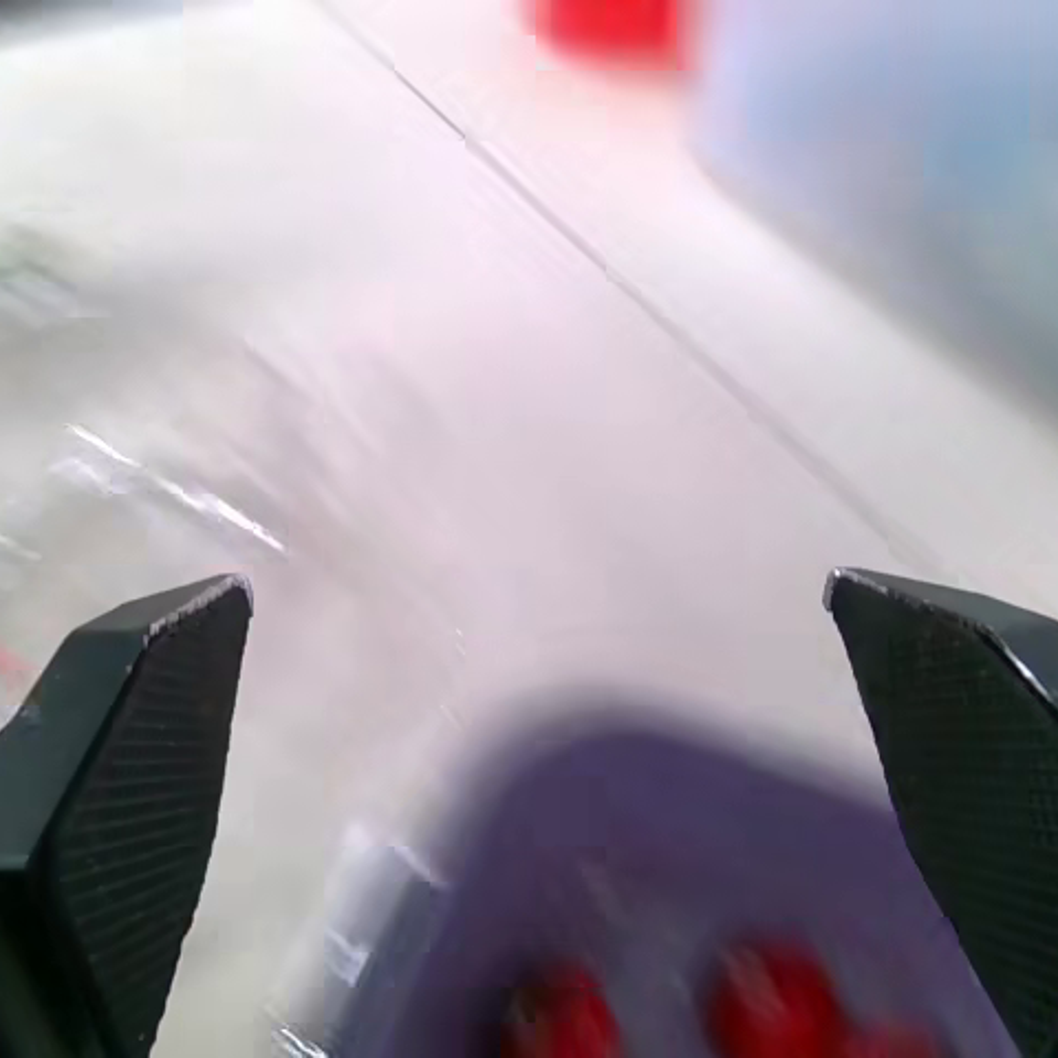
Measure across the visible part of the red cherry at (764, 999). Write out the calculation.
Real size ≈ 3.1 cm
Endpoints: (708, 999), (836, 999)
Apparent size = 836 - 708 = 128 px
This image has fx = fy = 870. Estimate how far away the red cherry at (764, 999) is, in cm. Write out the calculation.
Distance from the camera = focal length * real size / apparent size = 870 * 3.1 / 128 = 21.1 cm
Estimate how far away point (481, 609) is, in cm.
31.0
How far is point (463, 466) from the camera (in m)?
0.357
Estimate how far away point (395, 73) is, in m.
0.596
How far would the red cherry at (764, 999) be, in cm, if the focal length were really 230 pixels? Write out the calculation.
Distance from the camera = focal length * real size / apparent size = 230 * 3.1 / 128 = 5.6 cm
